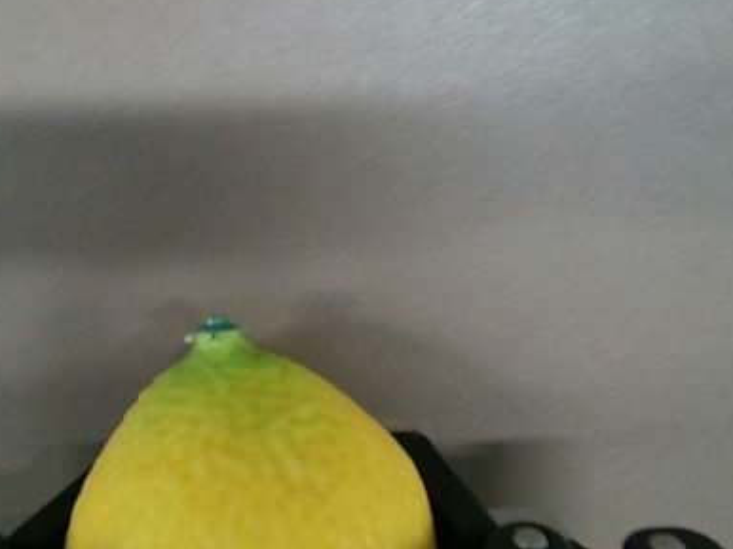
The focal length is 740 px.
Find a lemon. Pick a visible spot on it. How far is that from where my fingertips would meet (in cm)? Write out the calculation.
Where the fingertips would meet: at (276, 456), depth ≈ 16.4 cm
Lemon: at (251, 510), depth ≈ 9.6 cm
Forward = object depth - fingertip depth = 9.6 - 16.4 = -6.8 cm
Right of the fingertips ≈ 0.1 cm
Down from the fingertips ≈ -1.8 cm
Distance = √(forward² + right² + down²) = √((-6.8)² + 0.1² + (-1.8)²) = 7.0 cm
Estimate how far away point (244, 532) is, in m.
0.094
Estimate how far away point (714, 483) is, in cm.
15.1
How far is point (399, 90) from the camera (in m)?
0.139
